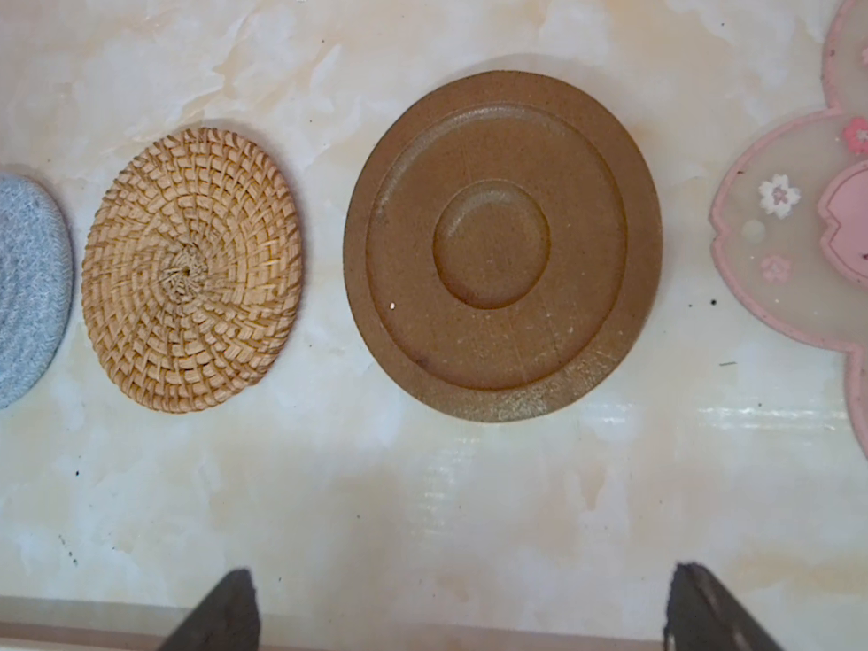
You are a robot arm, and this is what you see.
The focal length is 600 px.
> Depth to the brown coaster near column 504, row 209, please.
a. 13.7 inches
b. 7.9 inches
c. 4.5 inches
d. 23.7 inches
b
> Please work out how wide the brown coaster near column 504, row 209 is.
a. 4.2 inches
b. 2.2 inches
a
